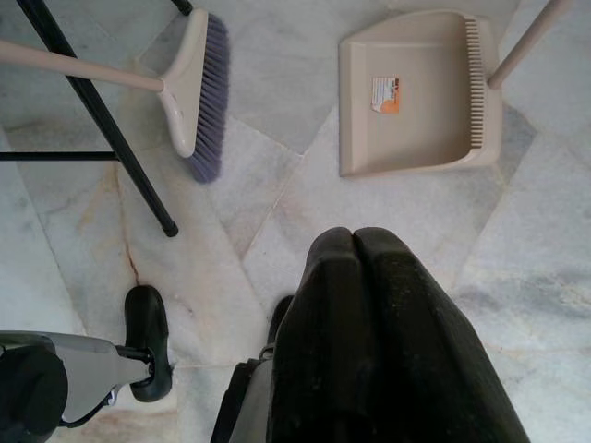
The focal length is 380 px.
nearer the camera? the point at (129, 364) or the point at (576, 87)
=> The point at (129, 364).
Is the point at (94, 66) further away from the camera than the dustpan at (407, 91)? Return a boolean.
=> False
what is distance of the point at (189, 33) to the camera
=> 58.4 cm.
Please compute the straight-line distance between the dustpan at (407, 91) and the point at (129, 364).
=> 60.7 cm.
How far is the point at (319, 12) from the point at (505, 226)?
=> 50.6 cm.
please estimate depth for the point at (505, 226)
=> 62.6 cm.
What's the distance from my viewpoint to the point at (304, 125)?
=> 67.1 cm.
